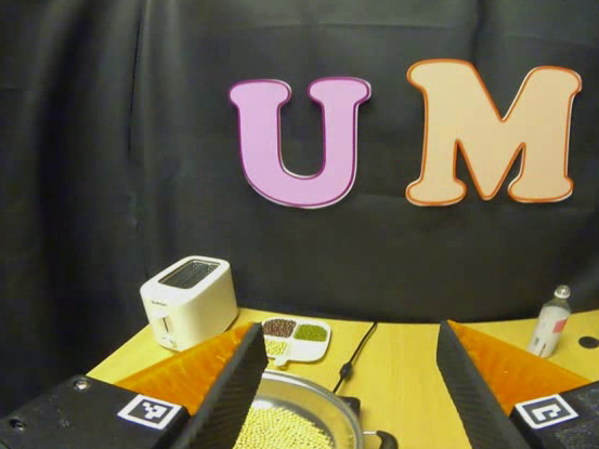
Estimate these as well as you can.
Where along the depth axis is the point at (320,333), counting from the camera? 0.635 m.
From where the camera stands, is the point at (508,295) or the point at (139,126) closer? The point at (508,295).
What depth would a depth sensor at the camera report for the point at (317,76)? 0.573 m.
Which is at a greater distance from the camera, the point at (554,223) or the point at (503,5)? The point at (554,223).
